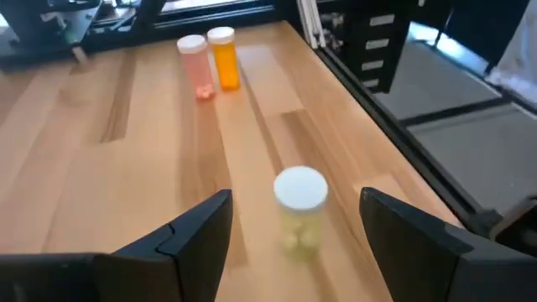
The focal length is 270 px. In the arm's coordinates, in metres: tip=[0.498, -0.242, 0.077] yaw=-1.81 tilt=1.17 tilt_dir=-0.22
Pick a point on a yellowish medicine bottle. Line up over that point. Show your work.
Yellowish medicine bottle: pixel (299, 209)
Spot straight below the gripper: (294, 274)
Offset right in the image ≈ 0.003 m
Offset up in the image ≈ 0.006 m
Image right, in the arm's axes = (cos(yaw), sin(yaw)) = (cos(-1.81), sin(-1.81)) = (-0.237, -0.972)
Image up, in the arm's axes = (-sin(yaw), cos(yaw)) = (0.972, -0.237)
Move = offset right * image right + offset up * image up = 0.003 * (-0.237, -0.972) + 0.006 * (0.972, -0.237) = (0.005, -0.004) m
New position = tip + move = (0.498, -0.242) + (0.005, -0.004) = (0.503, -0.246) m
Length of the move = sqrt(0.005^2 + (-0.004)^2) = 0.006 m
Lined up before the move (within 0.02 m)? 0.006 < 0.02, so yes
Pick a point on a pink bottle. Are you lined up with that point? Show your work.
Pink bottle: pixel (195, 68)
Spot straight below the gripper: (294, 274)
Offset right in the image ≈ -0.089 m
Offset up in the image ≈ 0.190 m
Image right, in the arm's axes = (cos(yaw), sin(yaw)) = (cos(-1.81), sin(-1.81)) = (-0.237, -0.972)
Image up, in the arm's axes = (-sin(yaw), cos(yaw)) = (0.972, -0.237)
Move = offset right * image right + offset up * image up = -0.089 * (-0.237, -0.972) + 0.190 * (0.972, -0.237) = (0.206, 0.041) m
New position = tip + move = (0.498, -0.242) + (0.206, 0.041) = (0.704, -0.201) m
Length of the move = sqrt(0.206^2 + 0.041^2) = 0.210 m
Lined up (within 0.02 m)? 0.210 >= 0.02, so no
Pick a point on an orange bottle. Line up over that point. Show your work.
Orange bottle: pixel (223, 58)
Spot straight below the gripper: (294, 274)
Offset right in the image ≈ -0.060 m
Offset up in the image ≈ 0.201 m
Image right, in the arm's axes = (cos(yaw), sin(yaw)) = (cos(-1.81), sin(-1.81)) = (-0.237, -0.972)
Image up, in the arm's axes = (-sin(yaw), cos(yaw)) = (0.972, -0.237)
Move = offset right * image right + offset up * image up = -0.060 * (-0.237, -0.972) + 0.201 * (0.972, -0.237) = (0.210, 0.011) m
New position = tip + move = (0.498, -0.242) + (0.210, 0.011) = (0.708, -0.231) m
Length of the move = sqrt(0.210^2 + 0.011^2) = 0.210 m
Lined up before the move (within 0.02 m)? 0.210 >= 0.02, so no
